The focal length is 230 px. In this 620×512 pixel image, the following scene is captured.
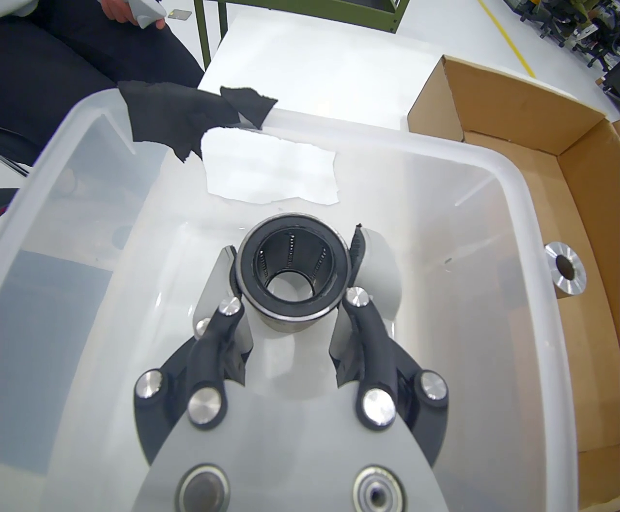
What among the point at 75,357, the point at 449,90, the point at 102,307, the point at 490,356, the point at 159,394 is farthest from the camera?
the point at 449,90

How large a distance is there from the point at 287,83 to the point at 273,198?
19.3 centimetres

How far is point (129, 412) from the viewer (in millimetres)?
130

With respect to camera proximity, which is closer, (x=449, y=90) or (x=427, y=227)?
(x=427, y=227)

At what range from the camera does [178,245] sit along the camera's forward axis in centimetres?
17.2

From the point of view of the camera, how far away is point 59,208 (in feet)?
0.279

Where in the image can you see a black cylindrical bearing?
[293, 274]

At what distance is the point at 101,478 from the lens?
116mm

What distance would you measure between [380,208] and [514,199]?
6.4cm

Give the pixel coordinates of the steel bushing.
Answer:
(565, 276)

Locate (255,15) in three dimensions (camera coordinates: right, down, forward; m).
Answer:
(-0.068, -0.331, 0.310)

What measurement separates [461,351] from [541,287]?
0.044 metres

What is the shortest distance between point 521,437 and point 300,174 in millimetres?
138

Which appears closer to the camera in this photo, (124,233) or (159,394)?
(159,394)

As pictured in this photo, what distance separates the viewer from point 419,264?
0.513ft

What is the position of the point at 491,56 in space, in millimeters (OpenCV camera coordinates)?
(1452, -1463, 1598)

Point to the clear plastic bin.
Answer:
[523,194]

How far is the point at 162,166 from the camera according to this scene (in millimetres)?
140

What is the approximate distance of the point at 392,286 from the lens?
100 millimetres

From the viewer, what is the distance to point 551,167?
0.809ft
